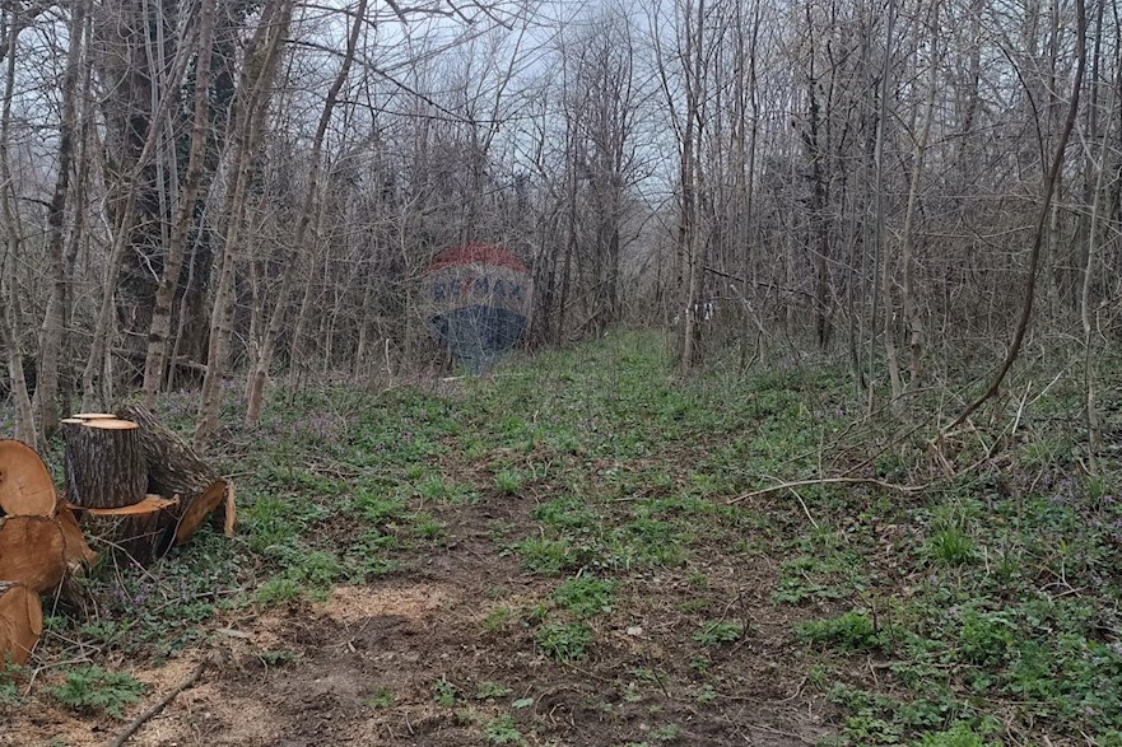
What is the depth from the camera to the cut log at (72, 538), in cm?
435.9
